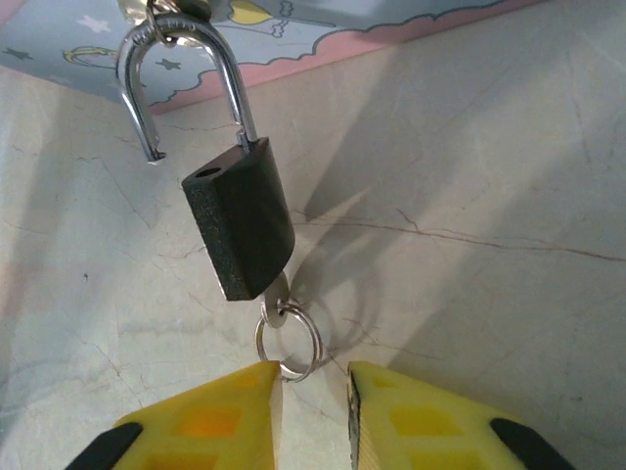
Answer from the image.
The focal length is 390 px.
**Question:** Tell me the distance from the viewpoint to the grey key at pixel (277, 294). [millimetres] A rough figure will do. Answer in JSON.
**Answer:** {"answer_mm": 106}

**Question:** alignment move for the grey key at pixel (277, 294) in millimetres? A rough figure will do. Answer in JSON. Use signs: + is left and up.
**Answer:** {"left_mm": 10, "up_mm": 11}

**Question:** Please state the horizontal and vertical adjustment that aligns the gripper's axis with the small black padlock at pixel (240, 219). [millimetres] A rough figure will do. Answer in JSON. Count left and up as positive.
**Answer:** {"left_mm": 15, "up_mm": 41}

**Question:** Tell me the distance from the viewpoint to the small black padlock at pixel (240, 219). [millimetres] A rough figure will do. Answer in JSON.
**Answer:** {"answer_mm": 79}

